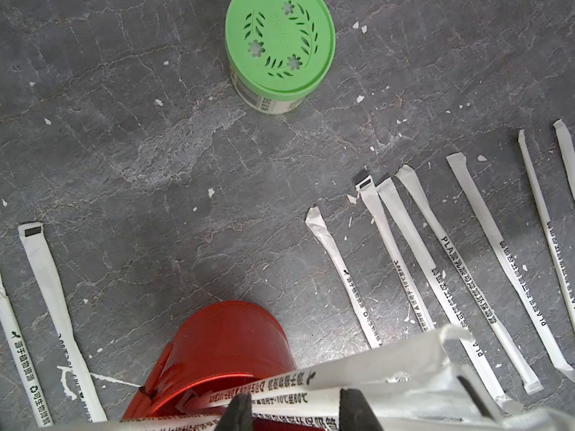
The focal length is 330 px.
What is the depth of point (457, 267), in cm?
28.3
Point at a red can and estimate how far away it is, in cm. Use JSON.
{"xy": [235, 340], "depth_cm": 17.6}
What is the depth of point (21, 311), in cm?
22.1
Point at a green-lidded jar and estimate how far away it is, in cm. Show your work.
Pixel: (280, 45)
Edges: (226, 52), (334, 32)
Apparent size = sqrt((334 - 226)**2 + (52 - 32)**2) = 110 px
Actual size ~ 6.8 cm
Distance from the camera = focal length * actual size / apparent size = 330 * 6.8 / 110 = 20.4 cm
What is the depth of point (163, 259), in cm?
23.8
